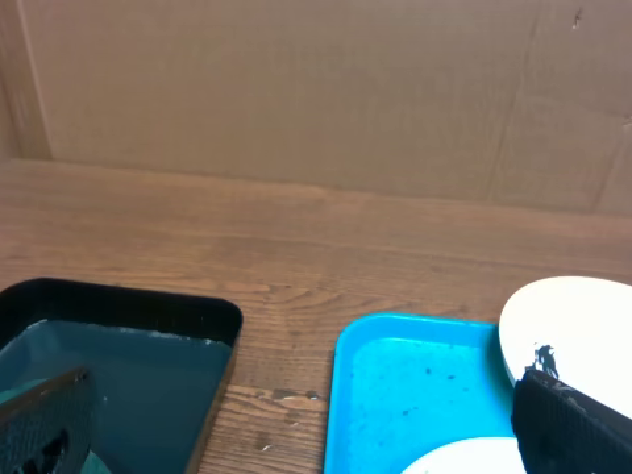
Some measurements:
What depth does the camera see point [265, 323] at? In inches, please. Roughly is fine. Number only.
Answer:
14
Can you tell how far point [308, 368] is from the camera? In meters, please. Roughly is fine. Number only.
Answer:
0.32
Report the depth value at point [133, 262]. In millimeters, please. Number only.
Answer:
424
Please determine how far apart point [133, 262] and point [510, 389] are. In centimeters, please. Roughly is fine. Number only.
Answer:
35
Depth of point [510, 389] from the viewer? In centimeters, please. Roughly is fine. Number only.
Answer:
31
